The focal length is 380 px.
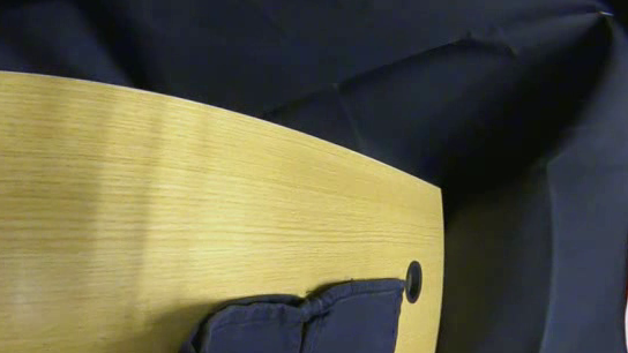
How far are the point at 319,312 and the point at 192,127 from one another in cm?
18.5

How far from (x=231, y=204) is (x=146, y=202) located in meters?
0.06

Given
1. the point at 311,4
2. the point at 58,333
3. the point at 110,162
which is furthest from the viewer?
the point at 311,4

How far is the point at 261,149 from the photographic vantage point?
0.897 feet

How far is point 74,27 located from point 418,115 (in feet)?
2.35

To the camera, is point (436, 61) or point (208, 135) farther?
point (436, 61)

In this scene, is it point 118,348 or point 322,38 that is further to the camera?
point 322,38

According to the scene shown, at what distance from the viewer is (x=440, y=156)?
62.8 cm

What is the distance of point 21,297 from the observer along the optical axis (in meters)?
0.12

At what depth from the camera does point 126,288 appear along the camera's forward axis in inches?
6.60

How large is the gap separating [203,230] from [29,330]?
0.406 feet

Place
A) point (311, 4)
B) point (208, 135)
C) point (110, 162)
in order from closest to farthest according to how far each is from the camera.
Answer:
point (110, 162), point (208, 135), point (311, 4)

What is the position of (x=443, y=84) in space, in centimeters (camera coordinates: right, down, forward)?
(22.5, -17.7, 57.2)

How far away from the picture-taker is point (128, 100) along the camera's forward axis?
0.20m

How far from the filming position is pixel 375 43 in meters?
0.54

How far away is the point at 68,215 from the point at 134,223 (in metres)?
0.04

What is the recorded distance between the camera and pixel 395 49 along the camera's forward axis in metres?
0.54

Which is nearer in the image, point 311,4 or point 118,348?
point 118,348

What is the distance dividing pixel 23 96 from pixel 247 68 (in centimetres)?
52.8

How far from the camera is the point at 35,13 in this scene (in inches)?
23.50

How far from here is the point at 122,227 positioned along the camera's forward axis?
175 mm

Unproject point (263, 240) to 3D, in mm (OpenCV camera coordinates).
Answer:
(-35, 52, 258)

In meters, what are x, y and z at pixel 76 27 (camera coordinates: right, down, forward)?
(-0.463, -0.418, 0.649)
